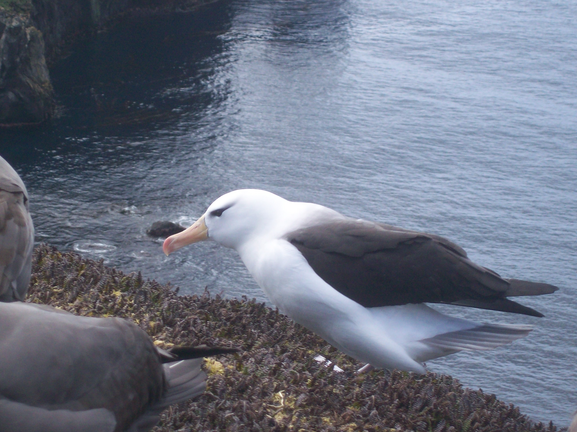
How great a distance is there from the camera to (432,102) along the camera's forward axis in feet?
90.2

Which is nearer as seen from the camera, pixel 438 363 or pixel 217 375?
pixel 217 375

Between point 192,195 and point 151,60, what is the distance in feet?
43.3

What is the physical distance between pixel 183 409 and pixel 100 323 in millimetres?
1421

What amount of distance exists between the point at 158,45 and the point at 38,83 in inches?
399

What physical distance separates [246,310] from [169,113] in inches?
741

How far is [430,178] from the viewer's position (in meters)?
21.1

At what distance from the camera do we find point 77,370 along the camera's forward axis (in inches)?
136

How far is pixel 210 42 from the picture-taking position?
3295 cm

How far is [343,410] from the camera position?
17.6ft

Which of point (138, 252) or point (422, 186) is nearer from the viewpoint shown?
point (138, 252)

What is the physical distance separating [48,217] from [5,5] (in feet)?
36.8

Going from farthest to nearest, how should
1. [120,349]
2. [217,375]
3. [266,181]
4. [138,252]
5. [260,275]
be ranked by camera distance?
[266,181]
[138,252]
[260,275]
[217,375]
[120,349]

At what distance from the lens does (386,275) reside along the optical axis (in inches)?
237

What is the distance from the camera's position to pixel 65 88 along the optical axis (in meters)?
26.0

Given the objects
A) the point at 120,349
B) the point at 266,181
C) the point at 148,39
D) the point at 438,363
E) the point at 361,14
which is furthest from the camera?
the point at 361,14

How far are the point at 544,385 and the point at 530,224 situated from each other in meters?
7.76

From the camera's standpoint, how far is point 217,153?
22.2m

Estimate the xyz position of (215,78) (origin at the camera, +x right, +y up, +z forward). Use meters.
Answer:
(-3.18, 6.05, 28.97)

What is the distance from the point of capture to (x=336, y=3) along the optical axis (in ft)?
133

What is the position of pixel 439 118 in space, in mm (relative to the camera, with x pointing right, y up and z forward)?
(5906, 3842, 26044)

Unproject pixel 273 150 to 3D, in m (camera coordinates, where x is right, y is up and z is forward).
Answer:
(-0.51, 2.25, 22.89)
